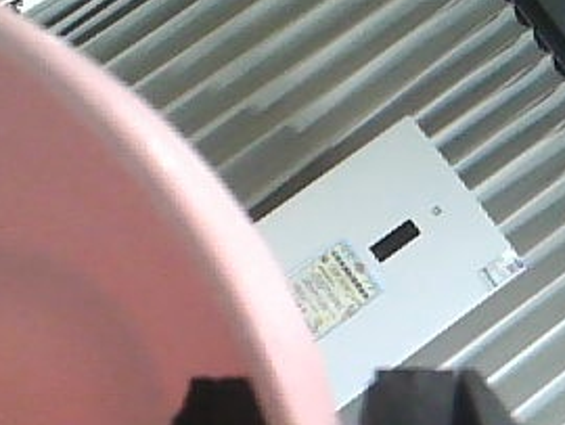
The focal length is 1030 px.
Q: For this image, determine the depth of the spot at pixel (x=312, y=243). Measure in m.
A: 3.18 metres
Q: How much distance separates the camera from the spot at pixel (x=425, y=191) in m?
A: 3.33 metres
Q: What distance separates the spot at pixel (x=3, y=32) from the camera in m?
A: 0.10 metres
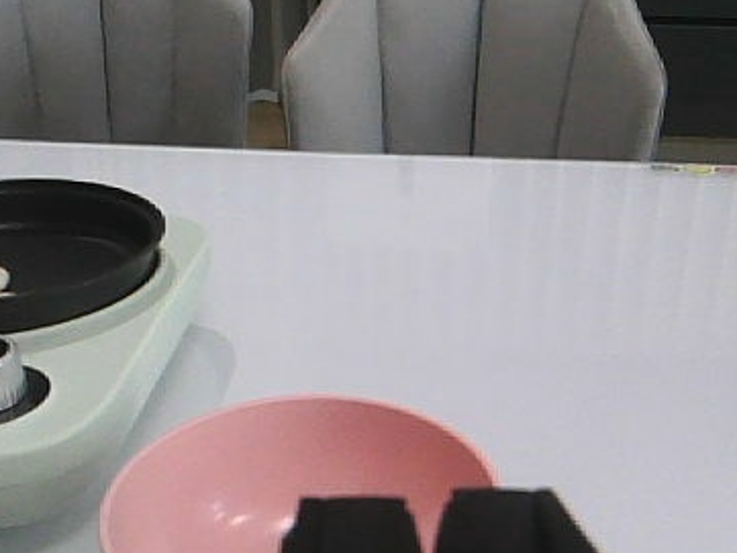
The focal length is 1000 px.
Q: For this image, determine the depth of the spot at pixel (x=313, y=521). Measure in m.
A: 0.10 metres
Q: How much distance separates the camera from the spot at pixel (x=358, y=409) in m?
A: 0.39 metres
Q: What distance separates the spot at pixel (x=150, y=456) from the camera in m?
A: 0.38 metres
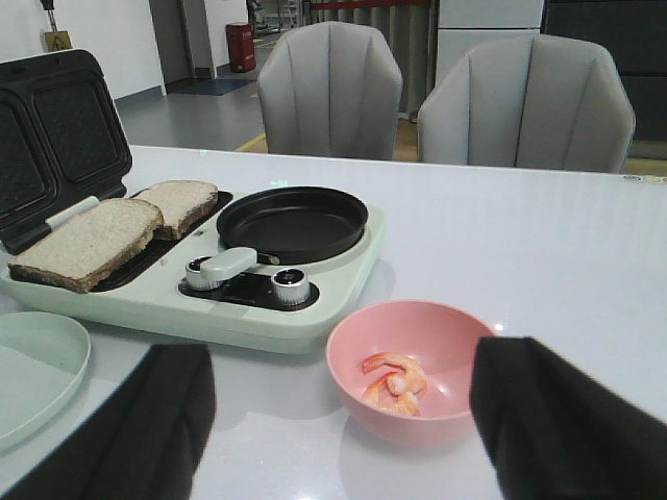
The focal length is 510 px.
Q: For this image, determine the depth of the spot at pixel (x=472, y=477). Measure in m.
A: 0.35 metres
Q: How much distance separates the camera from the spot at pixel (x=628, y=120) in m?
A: 1.11 metres
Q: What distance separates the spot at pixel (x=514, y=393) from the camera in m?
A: 0.08 metres
